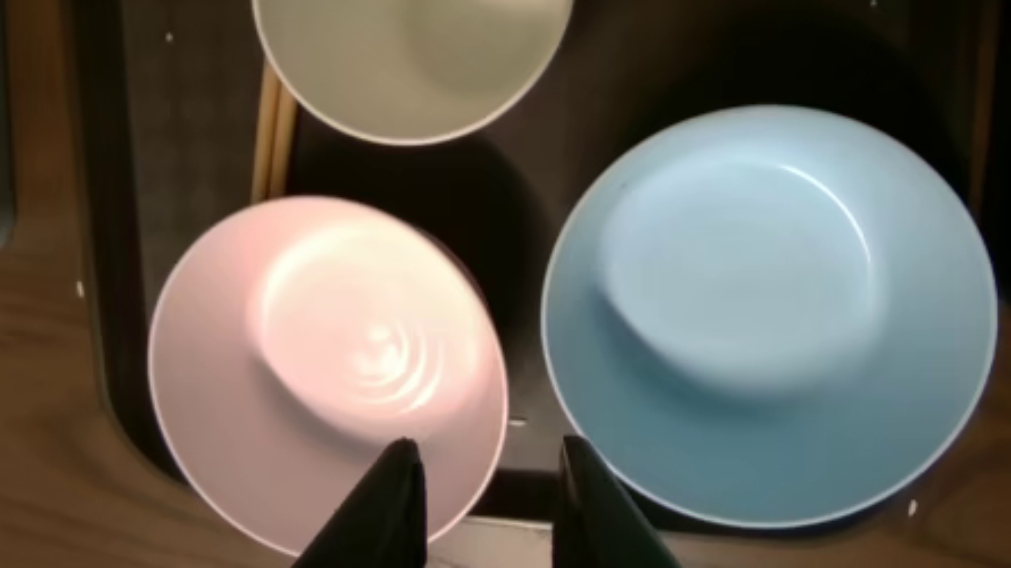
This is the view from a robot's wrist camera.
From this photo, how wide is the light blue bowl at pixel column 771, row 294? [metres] I'd say 0.117 metres.
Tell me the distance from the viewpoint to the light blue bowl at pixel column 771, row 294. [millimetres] The depth is 240 millimetres.
